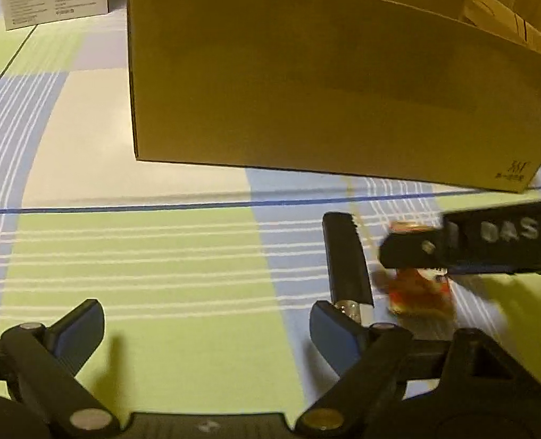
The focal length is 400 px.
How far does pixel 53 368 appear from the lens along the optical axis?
71mm

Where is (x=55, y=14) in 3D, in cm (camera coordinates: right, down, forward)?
(-24.9, -24.8, 37.7)

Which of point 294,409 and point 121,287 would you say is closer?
point 294,409

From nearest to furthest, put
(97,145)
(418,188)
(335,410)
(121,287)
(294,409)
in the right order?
(335,410) < (294,409) < (121,287) < (97,145) < (418,188)

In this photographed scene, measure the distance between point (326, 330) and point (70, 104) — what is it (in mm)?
269

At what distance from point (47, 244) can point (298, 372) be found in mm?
152

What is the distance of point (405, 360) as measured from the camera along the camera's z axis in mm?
89

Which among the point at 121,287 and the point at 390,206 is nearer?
the point at 121,287

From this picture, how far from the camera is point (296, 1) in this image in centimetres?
17.8

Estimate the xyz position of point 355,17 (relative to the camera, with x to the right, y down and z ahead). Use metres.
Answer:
(0.048, -0.105, 0.187)

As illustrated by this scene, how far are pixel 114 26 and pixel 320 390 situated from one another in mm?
422

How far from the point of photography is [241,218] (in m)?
0.238

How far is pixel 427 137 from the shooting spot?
0.259 m

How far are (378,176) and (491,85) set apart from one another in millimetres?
109

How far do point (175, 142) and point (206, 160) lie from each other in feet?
0.082

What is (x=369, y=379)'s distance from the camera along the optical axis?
0.253ft

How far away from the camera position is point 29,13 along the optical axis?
0.358m

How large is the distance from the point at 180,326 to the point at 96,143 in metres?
0.151

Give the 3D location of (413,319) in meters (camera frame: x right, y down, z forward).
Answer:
(0.082, 0.056, 0.210)

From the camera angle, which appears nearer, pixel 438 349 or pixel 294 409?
pixel 438 349

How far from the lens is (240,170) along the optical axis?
26.4 centimetres

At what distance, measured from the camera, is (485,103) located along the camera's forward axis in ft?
0.779

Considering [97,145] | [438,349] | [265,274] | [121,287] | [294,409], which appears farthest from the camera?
[97,145]
